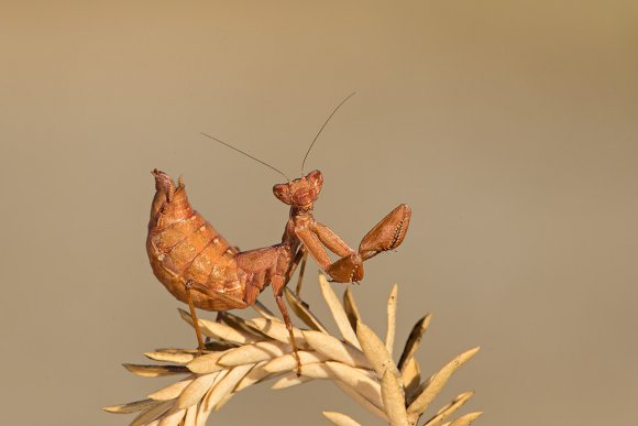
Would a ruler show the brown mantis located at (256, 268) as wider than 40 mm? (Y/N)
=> N
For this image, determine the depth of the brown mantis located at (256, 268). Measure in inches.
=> Close to 4.6 in.
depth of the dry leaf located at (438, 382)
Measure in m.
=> Depth: 0.093 m.
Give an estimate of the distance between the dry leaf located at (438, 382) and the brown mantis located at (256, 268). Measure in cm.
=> About 2.9 cm.
